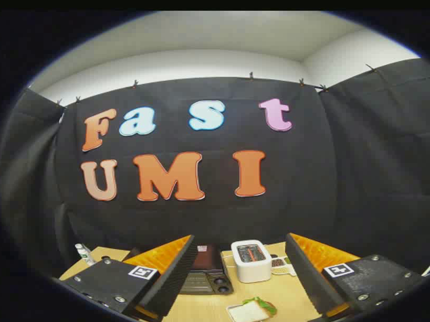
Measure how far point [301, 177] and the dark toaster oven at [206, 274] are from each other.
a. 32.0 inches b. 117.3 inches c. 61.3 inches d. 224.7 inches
a. 32.0 inches
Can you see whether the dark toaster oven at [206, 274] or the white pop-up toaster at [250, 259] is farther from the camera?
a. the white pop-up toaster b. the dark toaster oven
a. the white pop-up toaster
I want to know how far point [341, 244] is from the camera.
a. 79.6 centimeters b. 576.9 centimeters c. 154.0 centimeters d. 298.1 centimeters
a. 79.6 centimeters
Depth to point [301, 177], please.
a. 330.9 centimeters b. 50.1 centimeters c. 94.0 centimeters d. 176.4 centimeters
c. 94.0 centimeters
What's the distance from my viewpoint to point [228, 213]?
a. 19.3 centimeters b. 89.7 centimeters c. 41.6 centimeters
b. 89.7 centimeters
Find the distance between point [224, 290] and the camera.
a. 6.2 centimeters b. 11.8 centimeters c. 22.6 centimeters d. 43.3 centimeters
d. 43.3 centimeters
